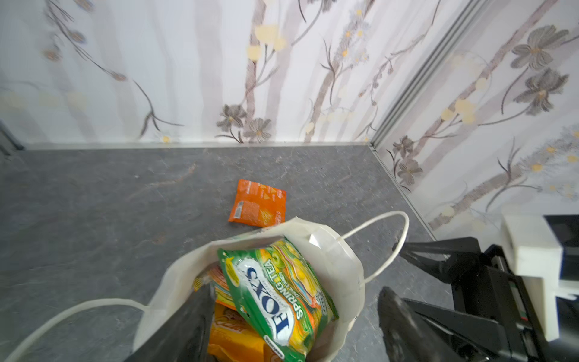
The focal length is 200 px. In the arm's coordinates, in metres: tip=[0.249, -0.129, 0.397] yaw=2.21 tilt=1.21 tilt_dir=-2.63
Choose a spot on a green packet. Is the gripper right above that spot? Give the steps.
Green packet: at (275, 298)
Going straight down, the gripper lands at: (242, 337)
Gap right in the picture: about 0.025 m
Gap up in the picture: about 0.029 m
Picture right, in the arm's axes = (cos(yaw), sin(yaw)) = (cos(2.21), sin(2.21)) = (-0.597, 0.803)
Picture up, in the arm's axes = (-sin(yaw), cos(yaw)) = (-0.803, -0.597)
Move = gap right * picture right + gap up * picture up = 0.025 * (-0.597, 0.803) + 0.029 * (-0.803, -0.597) = (-0.038, 0.003) m
Goal = tip + move = (0.249, -0.129) + (-0.038, 0.003) = (0.211, -0.126) m
Distance to move = sqrt((-0.038)^2 + 0.003^2) = 0.038 m
Lined up (within 0.02 m)? 0.038 >= 0.02, so no
